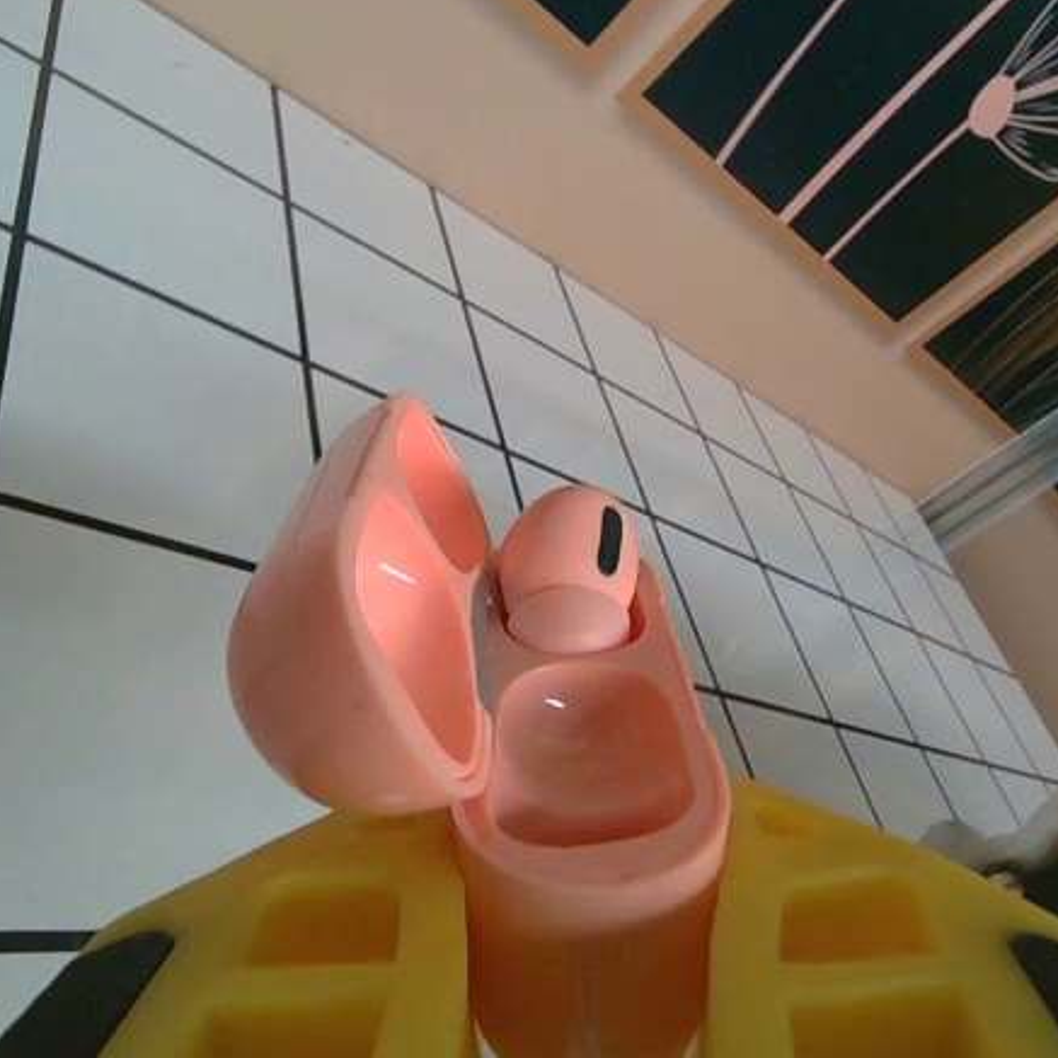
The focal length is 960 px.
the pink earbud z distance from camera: 97mm.
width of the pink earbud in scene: 14mm.
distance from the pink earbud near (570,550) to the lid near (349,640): 35mm.
